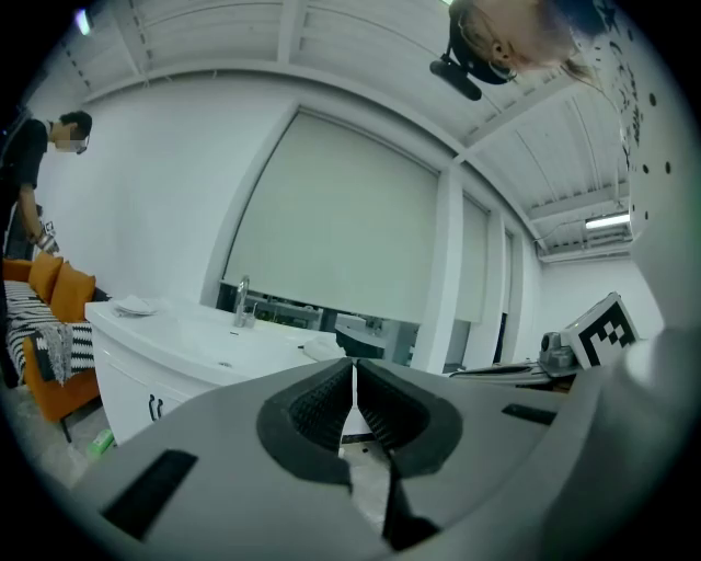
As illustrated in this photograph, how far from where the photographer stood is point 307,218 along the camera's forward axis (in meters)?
1.06

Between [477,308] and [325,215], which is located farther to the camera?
[477,308]

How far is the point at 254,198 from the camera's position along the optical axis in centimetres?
95.0

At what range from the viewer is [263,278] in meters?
0.96

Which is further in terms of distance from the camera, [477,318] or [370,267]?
[477,318]

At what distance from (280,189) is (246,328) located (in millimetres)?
910

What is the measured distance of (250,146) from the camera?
77.9 cm

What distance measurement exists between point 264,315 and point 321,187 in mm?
1261

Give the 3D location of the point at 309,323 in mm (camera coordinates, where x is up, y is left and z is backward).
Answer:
(-468, 422, -1612)

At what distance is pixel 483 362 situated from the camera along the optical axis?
147.1 cm

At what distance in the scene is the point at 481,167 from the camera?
4.377 ft

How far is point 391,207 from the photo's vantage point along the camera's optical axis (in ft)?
4.20

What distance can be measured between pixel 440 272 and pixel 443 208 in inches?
25.16

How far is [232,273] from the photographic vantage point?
2.952ft

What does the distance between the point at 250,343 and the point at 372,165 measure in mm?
1528

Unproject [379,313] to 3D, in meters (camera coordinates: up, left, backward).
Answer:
(-0.271, -0.213, -1.205)

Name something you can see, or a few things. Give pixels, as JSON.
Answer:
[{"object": "tap", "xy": [240, 297]}]
